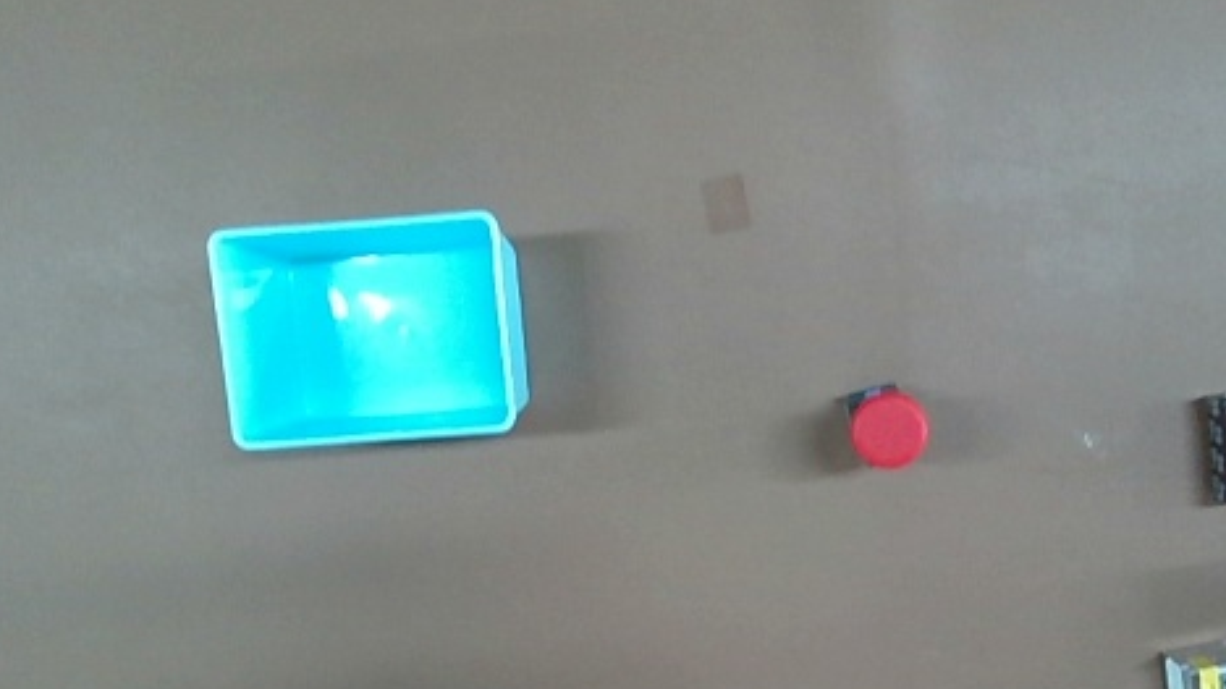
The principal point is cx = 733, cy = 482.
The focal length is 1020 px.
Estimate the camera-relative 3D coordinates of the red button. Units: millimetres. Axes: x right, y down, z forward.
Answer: (79, -28, 505)
